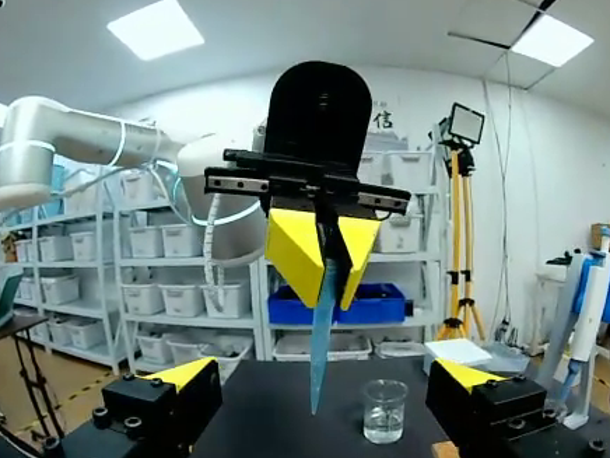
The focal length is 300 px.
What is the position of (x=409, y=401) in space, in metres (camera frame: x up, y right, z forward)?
(-0.307, 0.185, 0.440)

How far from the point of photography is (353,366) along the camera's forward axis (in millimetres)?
622

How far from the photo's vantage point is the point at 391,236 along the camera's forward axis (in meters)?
1.72

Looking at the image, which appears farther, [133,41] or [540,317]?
[540,317]

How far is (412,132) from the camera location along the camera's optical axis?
7.574ft

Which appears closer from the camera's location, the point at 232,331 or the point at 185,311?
the point at 185,311

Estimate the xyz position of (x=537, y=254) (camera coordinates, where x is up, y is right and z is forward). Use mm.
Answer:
(-180, 2184, 2140)

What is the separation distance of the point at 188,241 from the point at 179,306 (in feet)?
1.50

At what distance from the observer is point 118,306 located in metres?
2.20

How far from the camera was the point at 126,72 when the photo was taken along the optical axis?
2.11 m

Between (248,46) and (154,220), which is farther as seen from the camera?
(154,220)

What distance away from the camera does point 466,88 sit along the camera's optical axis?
227.6 centimetres

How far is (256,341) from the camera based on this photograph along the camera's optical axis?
1822 millimetres

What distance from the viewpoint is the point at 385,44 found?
2.03 m

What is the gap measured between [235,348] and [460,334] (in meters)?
1.53

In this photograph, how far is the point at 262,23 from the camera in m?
1.80

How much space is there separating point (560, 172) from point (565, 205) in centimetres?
33.9

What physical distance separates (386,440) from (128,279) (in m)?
2.73

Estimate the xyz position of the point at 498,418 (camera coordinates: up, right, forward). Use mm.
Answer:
(-46, 48, 50)

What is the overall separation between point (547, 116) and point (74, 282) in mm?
5251

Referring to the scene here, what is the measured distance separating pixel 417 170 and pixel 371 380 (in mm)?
1526
